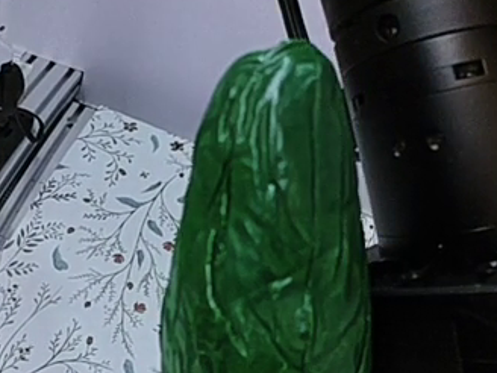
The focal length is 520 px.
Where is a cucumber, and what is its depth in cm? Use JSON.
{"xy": [265, 334], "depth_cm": 7.2}
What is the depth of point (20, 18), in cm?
61.3
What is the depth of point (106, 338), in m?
0.439
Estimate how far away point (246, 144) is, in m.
0.070
